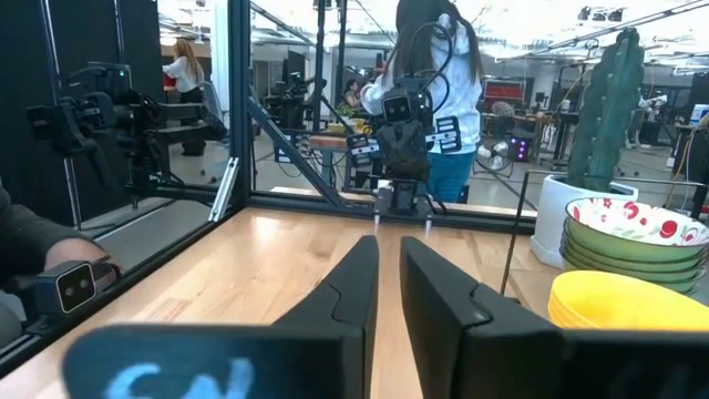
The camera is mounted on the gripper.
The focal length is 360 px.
> What is the lateral distance, with direction, from the gripper tips to the plain yellow bowl at [622, 303]? Use millimetres. Return JSON. Count left as positive.
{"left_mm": -228}
